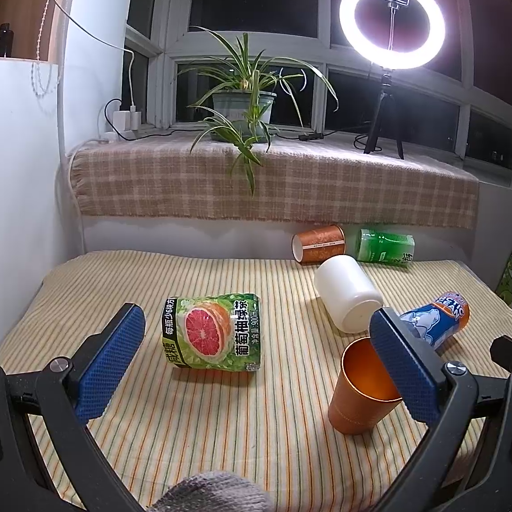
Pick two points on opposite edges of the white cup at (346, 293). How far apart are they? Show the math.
True span ≈ 6.9 cm
Edge pixels: (326, 310), (368, 277)
Apparent span = √((368 - 326)² + (310 - 277)²) = 53 px
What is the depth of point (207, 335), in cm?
23.8
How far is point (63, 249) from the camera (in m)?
0.480
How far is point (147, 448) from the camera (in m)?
0.172
